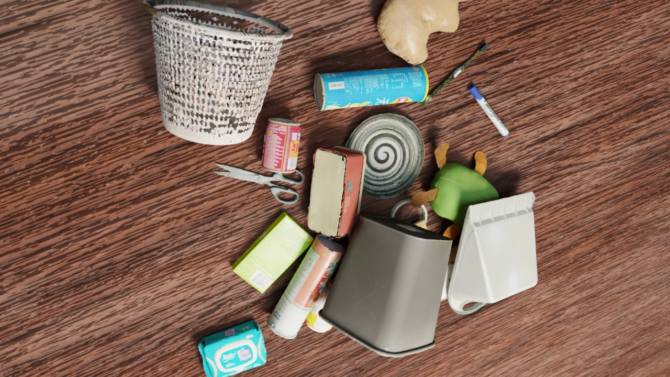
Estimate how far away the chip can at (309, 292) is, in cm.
98.8
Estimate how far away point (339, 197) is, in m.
0.894
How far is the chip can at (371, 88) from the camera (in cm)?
91.9
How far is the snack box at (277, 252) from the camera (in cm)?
98.0
